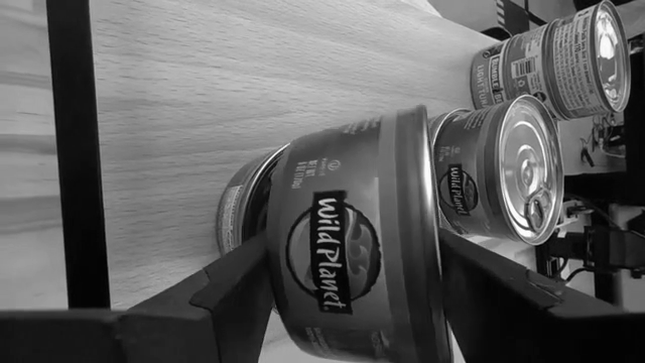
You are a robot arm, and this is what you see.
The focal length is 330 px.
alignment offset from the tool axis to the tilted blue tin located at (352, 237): Left: 0.4 cm; up: 1.7 cm.
